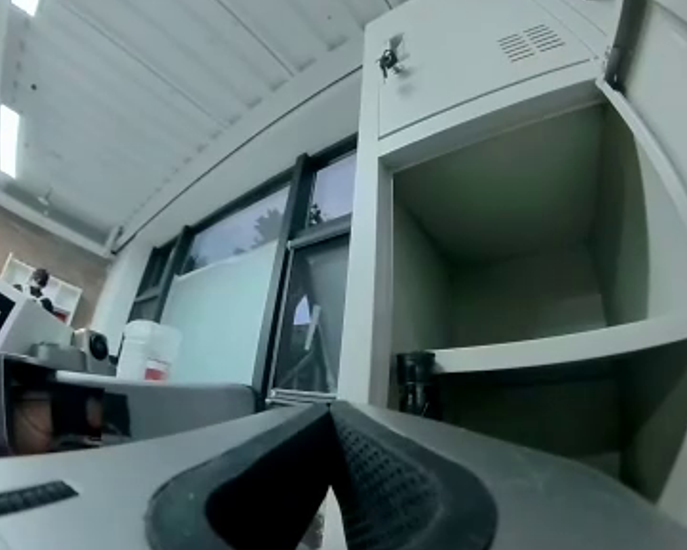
Q1. Report the point-to-point distance between point <481, 212> and point <430, 203>. Report lengths in feet. Reply in plain English.
A1. The vector from point <481, 212> to point <430, 203> has a length of 0.3 ft.

Q2. Report the point-to-point distance between point <100, 37> and point <277, 170>. Report lengths in feet. Reply in plain English.
A2. The vector from point <100, 37> to point <277, 170> has a length of 5.5 ft.

Q3. Report the point-to-point distance between point <140, 222> and point <182, 176>. Report lengths in feet. Reply in plain English.
A3. The vector from point <140, 222> to point <182, 176> has a length of 4.0 ft.

Q4. Camera distance of point <481, 212>? Report lengths in feet. Reply in plain English.
A4. The image puts point <481, 212> at a depth of 1.4 ft.

Q5. Depth ordering question: point <384, 157> in front of point <182, 176> relative to the camera?
A5. Yes

Q6. what is distance of point <430, 203> to the camera
Report lengths in feet. Reply in plain English.
A6. The distance between the lens and point <430, 203> is 1.4 ft.

Q7. Could you figure out which of point <100, 37> and point <140, 222> is farther away? Reply in plain English.
A7. Ranking point <100, 37> and point <140, 222> by depth, the farther comes out as point <140, 222>.

